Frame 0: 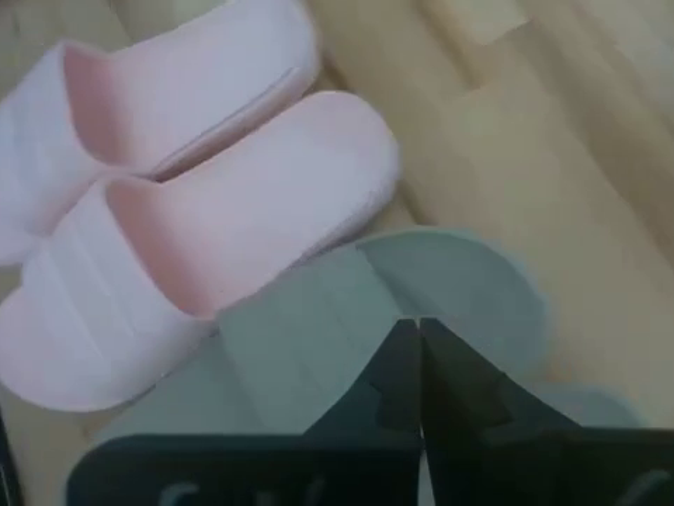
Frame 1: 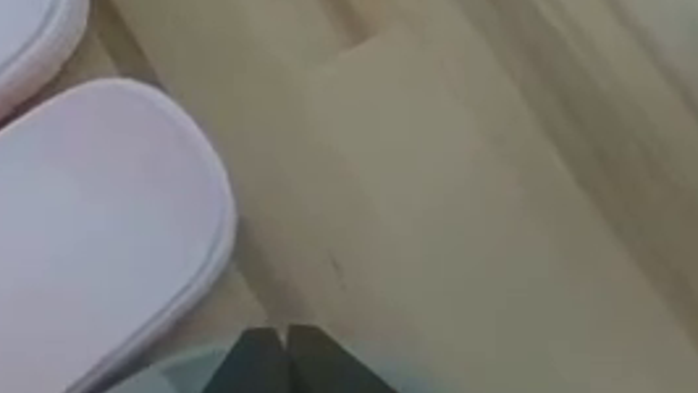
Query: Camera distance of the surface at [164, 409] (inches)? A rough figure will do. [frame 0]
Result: It's about 9 inches away.
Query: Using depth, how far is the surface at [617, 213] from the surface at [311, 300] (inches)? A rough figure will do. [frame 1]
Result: Roughly 5 inches in a straight line.
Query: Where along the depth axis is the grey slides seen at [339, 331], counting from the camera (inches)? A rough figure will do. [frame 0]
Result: 8 inches, roughly.
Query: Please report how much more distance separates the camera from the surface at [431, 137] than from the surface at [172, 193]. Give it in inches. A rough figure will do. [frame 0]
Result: Around 2 inches, I think.
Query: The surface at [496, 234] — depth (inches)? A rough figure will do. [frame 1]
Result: The depth is 13 inches.
